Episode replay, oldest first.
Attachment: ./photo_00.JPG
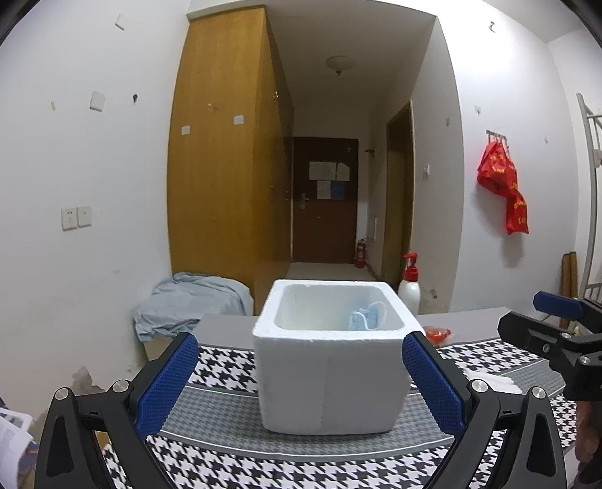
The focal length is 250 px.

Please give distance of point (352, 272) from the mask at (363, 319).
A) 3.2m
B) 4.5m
A
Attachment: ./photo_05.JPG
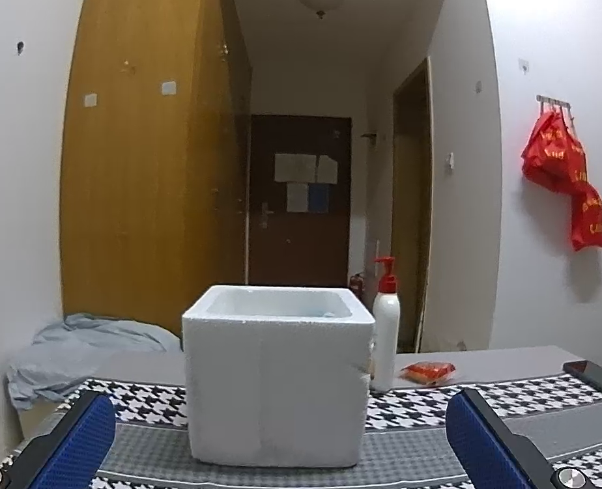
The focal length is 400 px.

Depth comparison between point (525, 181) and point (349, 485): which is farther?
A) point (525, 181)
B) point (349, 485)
A
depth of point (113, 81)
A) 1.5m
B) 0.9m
A
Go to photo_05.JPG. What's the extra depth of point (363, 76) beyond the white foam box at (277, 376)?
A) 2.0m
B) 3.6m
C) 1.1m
B
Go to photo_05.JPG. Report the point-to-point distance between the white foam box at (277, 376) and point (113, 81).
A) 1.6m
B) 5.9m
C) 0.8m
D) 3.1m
A
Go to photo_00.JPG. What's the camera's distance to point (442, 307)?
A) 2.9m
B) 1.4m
B
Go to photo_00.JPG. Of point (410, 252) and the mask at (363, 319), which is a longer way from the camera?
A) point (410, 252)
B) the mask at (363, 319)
A
